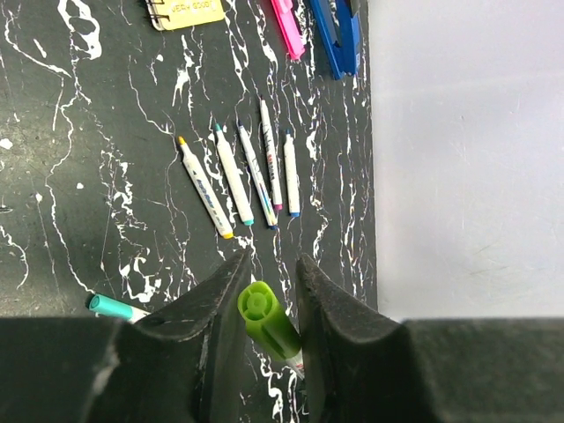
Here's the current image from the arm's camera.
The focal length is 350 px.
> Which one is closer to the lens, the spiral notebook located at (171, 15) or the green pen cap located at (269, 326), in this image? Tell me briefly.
Closer: the green pen cap
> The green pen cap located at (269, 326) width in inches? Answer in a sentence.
I'd say 0.5 inches.
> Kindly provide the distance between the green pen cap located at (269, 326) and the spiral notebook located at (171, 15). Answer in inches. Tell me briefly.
Around 10.7 inches.
